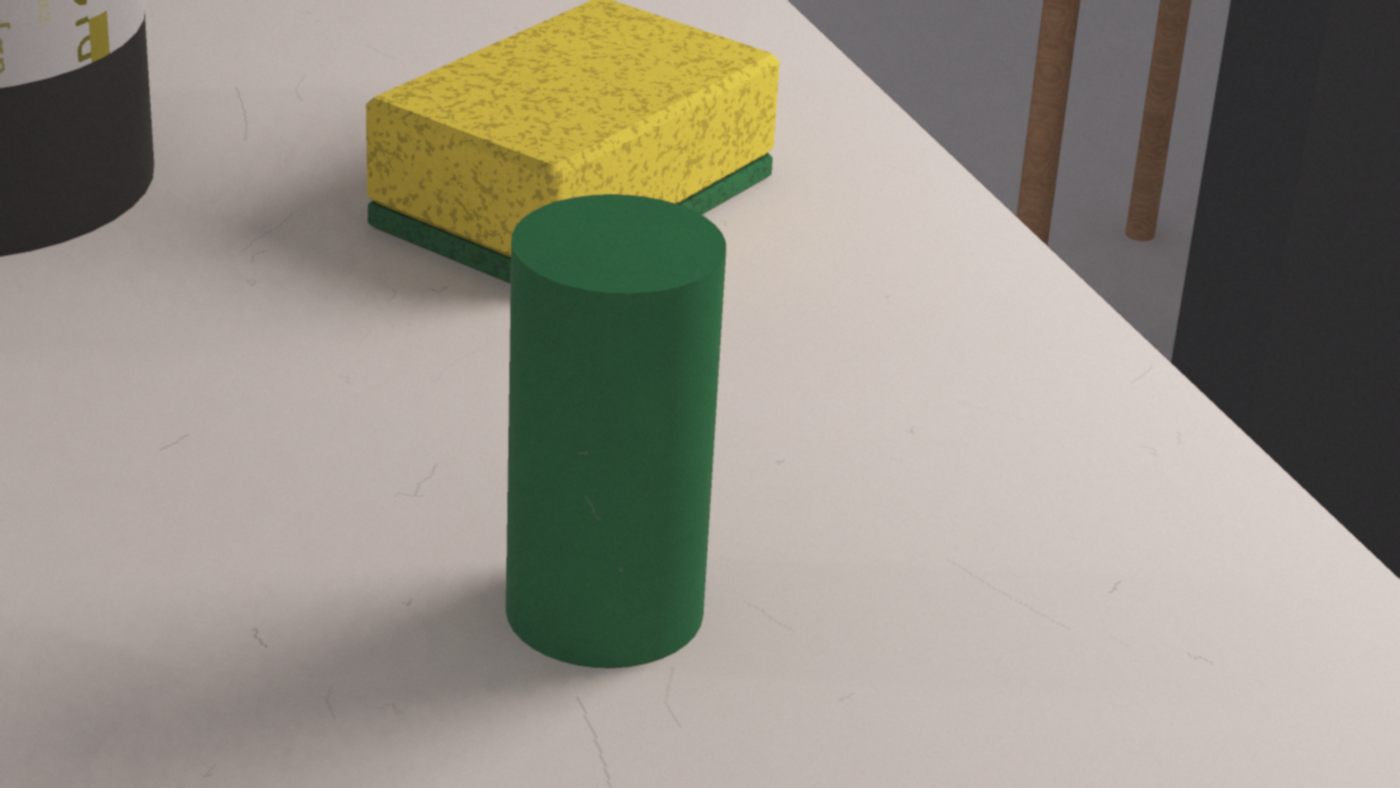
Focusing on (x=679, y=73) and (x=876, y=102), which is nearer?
(x=679, y=73)

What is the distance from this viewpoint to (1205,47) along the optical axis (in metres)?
2.865

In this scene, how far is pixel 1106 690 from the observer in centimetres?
45.4

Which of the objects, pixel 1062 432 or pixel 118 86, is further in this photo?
pixel 118 86

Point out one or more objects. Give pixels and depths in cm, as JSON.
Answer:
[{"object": "cylinder", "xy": [611, 426], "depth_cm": 42.7}]

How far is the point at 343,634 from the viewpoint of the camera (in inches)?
17.99

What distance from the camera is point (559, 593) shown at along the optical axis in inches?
17.57

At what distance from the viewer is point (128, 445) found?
0.507 meters

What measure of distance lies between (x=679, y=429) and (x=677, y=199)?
16.8 centimetres

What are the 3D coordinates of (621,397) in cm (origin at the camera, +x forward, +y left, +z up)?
(42.4, 1.3, -0.1)

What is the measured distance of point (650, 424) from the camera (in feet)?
1.405

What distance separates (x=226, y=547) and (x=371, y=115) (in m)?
0.134

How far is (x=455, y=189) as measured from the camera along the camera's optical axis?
569 millimetres

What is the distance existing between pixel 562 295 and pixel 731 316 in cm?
15.0

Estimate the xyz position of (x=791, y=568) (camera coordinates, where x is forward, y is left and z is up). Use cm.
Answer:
(48.2, -1.7, -3.2)

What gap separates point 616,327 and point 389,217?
180mm

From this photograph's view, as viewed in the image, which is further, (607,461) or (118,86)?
(118,86)

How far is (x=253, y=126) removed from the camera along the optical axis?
25.00 inches
